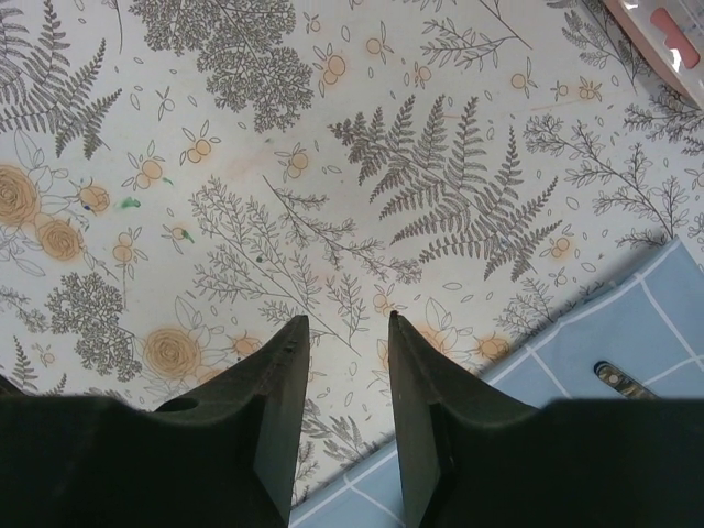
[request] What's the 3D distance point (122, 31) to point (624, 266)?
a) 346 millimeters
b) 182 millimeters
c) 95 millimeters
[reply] a
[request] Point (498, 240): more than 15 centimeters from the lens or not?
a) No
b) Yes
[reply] b
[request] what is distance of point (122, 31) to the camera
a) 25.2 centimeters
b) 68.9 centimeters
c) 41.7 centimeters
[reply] a
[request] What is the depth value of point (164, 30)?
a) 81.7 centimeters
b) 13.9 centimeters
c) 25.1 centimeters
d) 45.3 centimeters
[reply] c
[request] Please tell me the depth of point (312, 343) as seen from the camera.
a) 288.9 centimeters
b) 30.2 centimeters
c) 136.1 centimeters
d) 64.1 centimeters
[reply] b
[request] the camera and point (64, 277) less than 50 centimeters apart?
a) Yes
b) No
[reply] a
